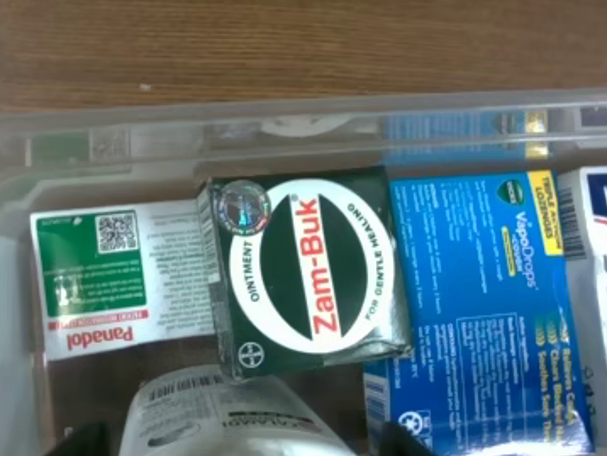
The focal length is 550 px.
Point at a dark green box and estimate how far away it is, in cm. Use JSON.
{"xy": [300, 243], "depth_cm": 17.8}
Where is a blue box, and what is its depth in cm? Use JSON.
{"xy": [485, 392], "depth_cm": 20.0}
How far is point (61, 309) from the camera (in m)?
0.186
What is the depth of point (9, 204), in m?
0.214
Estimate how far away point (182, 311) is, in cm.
19.0
